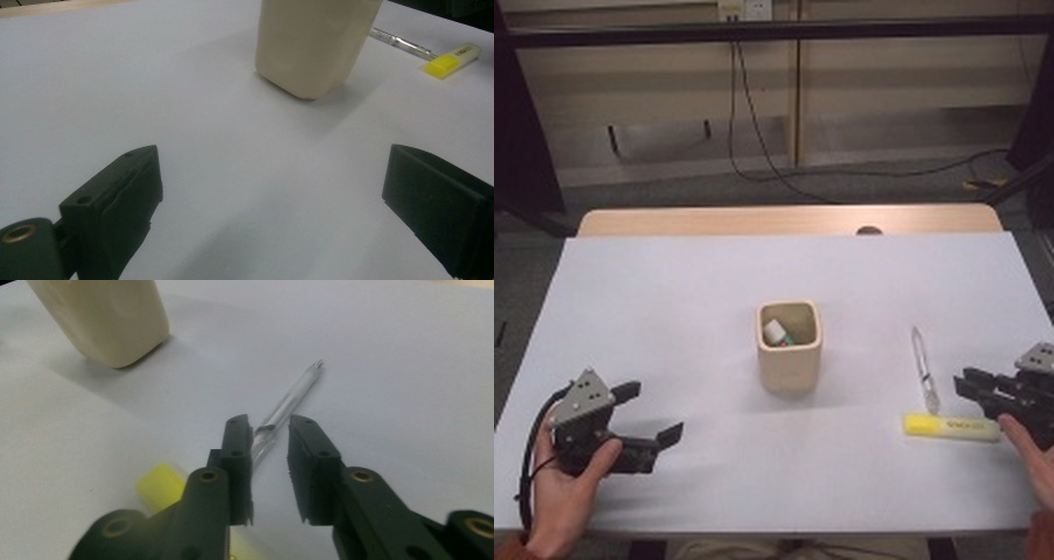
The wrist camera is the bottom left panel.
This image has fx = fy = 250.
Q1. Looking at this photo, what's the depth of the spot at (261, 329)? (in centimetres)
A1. The depth of the spot at (261, 329) is 26.7cm.

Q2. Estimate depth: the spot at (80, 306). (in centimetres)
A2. The spot at (80, 306) has a depth from the camera of 19.1cm.

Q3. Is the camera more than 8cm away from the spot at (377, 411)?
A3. yep

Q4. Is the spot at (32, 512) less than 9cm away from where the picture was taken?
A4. nope

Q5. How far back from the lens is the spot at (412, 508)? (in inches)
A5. The z-distance from the camera to the spot at (412, 508) is 5.4in.

